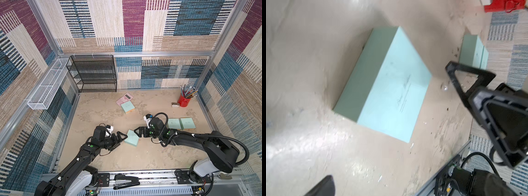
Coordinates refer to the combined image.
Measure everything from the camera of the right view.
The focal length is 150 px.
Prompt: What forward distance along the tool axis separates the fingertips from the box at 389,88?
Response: The fingertips would come level with the box at 389,88 after a forward move of 6.9 cm.

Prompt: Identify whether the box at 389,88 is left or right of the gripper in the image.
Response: To grasp the box at 389,88, the jaws have to slide left.

